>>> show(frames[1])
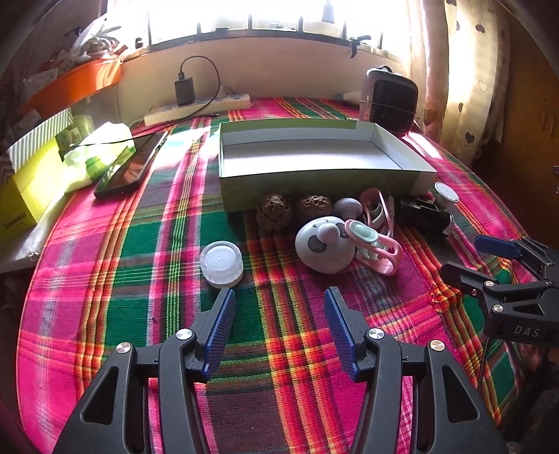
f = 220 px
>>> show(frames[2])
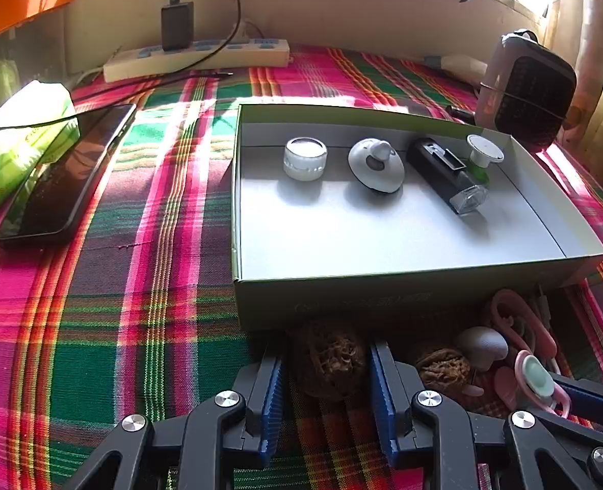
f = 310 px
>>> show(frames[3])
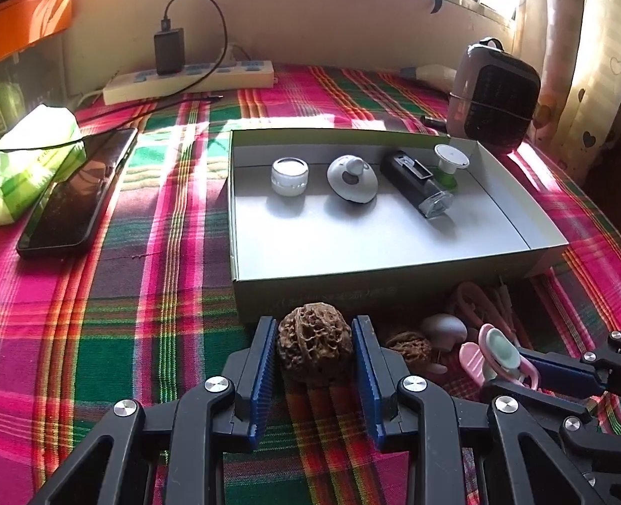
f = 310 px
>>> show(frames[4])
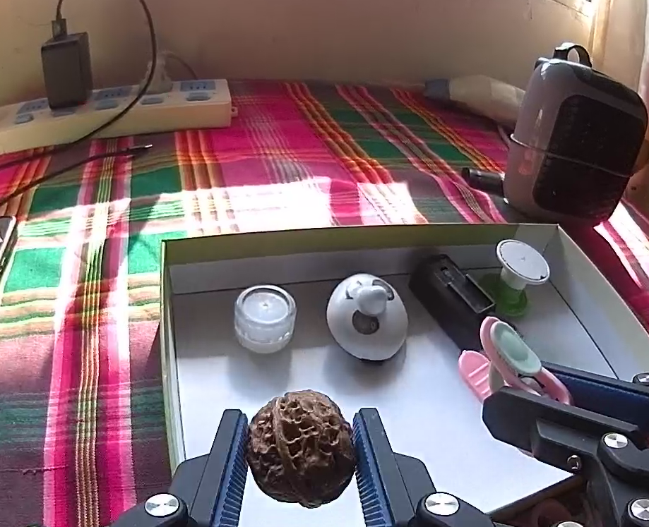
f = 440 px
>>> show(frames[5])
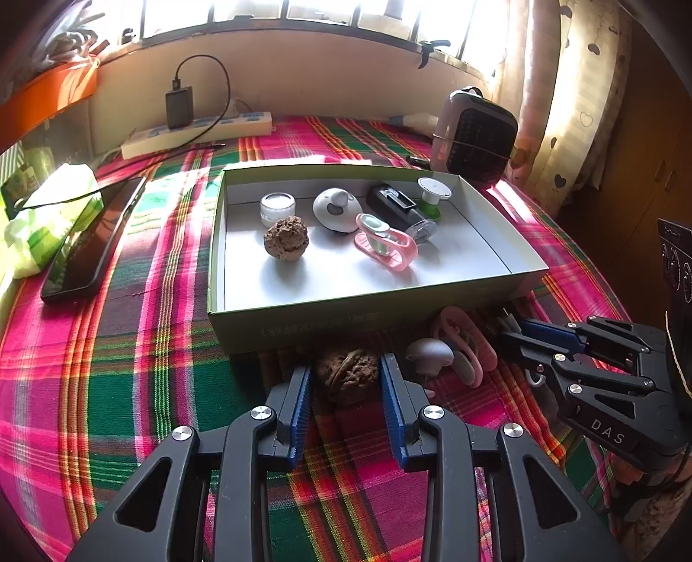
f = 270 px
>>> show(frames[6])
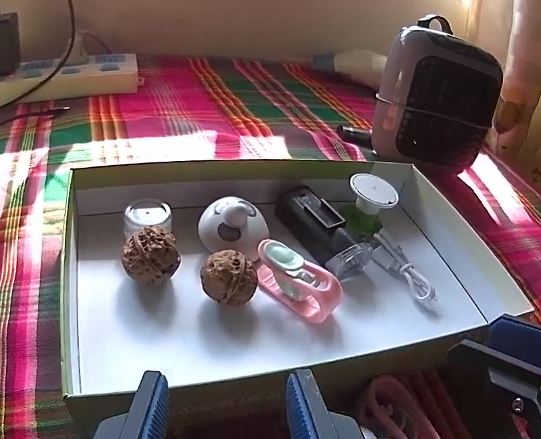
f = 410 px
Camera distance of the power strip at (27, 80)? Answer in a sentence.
The camera is 35.3cm from the power strip at (27, 80).
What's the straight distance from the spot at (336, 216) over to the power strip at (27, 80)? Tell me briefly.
Estimated: 33.5cm.
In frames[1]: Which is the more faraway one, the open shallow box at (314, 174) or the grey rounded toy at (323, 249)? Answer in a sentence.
The open shallow box sits farther back.
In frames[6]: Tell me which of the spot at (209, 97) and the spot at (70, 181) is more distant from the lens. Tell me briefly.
The spot at (209, 97), I'd say.
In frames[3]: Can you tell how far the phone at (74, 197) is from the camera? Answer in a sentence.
The phone at (74, 197) sits about 20.0cm away.
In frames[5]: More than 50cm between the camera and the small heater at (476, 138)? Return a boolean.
false
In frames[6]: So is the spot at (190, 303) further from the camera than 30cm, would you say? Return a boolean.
false
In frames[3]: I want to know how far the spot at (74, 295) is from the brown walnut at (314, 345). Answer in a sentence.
It comes to 15.5cm.
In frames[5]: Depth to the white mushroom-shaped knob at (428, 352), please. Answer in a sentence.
The depth is 12.5cm.
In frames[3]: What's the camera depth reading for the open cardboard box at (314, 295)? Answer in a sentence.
Its depth is about 14.4cm.
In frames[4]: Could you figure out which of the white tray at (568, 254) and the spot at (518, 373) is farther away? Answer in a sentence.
I'd go with the white tray at (568, 254).
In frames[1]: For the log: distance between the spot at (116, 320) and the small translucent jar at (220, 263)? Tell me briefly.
Roughly 9.0cm.
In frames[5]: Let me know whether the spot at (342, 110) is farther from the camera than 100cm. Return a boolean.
false
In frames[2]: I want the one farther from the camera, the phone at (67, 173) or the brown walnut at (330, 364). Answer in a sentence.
The phone is more distant.
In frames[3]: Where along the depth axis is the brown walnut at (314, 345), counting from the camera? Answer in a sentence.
It's 10.3cm away.
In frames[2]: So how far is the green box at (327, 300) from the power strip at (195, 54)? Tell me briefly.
37.1cm
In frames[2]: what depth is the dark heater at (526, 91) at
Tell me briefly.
Depth: 24.3cm.
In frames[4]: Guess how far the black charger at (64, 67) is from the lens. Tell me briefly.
Around 30.7cm.
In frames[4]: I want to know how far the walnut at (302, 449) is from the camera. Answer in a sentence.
I'd estimate 9.8cm.
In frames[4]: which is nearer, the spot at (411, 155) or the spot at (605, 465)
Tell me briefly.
The spot at (605, 465), by the look of it.
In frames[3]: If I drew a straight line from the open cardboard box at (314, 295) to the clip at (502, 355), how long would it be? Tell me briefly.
Approximately 9.2cm.
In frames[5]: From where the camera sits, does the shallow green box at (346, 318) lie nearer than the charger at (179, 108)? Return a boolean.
true
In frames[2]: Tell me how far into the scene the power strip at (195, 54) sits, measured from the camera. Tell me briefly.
Depth: 33.2cm.
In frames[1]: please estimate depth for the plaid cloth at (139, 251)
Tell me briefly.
Somewhere near 15.1cm.
